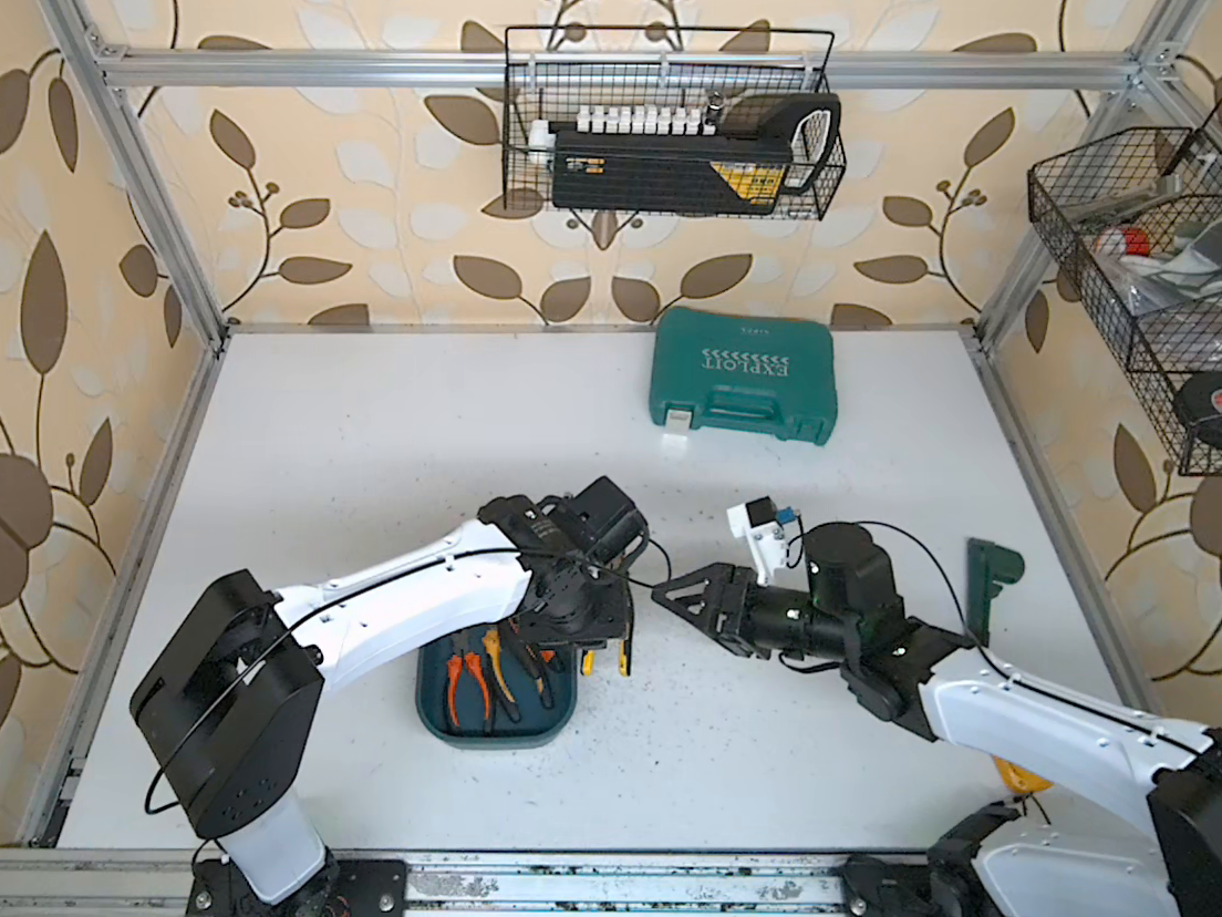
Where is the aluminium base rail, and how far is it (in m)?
(472, 914), 0.762 m
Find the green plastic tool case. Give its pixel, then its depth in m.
(710, 369), 1.122 m
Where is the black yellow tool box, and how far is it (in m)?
(741, 167), 0.853 m
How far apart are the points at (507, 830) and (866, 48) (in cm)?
93.0
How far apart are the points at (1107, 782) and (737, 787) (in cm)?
40.8
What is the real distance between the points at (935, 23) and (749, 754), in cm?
82.5
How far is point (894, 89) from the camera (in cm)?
97.8
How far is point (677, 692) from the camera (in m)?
0.89
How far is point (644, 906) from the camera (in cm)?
76.2
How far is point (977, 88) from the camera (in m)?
0.98
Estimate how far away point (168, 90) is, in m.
0.98
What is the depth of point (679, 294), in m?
1.22
